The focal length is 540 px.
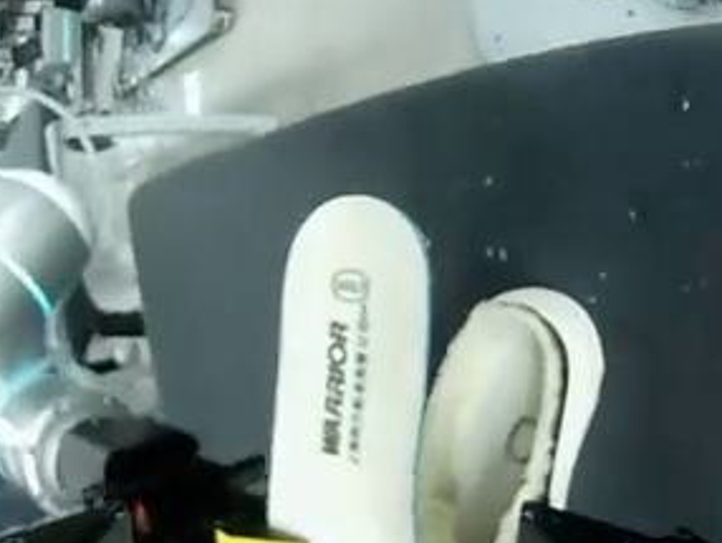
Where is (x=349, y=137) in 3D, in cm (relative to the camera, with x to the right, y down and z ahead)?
(-0.7, -9.8, 38.1)

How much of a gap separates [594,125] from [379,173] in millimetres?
156

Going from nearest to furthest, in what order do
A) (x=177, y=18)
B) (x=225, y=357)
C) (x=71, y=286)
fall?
(x=71, y=286) < (x=225, y=357) < (x=177, y=18)

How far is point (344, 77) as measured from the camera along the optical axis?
133.8 cm

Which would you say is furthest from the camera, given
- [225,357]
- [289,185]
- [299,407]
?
[225,357]

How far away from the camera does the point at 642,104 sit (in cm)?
23.3

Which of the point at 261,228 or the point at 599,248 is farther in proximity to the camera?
the point at 261,228

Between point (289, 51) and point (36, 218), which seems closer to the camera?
point (36, 218)

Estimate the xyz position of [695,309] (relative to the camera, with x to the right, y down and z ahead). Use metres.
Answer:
(0.167, 0.014, 0.228)

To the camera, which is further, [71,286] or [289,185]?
[289,185]

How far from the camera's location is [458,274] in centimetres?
33.1

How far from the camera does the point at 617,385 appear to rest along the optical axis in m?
0.262

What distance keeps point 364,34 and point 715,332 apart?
1229mm

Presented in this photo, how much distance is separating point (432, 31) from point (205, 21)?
3.018ft

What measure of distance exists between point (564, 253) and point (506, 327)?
0.188 ft

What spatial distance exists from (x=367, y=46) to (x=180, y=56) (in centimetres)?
95.8

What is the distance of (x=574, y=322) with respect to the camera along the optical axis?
0.261m

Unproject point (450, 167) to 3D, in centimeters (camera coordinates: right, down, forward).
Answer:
(5.6, -6.4, 32.4)

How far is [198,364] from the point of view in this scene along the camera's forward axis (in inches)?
23.96

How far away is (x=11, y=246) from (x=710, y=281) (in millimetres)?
422

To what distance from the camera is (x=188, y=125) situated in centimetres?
141.3

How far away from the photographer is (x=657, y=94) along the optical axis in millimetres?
226

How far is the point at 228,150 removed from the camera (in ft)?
1.633
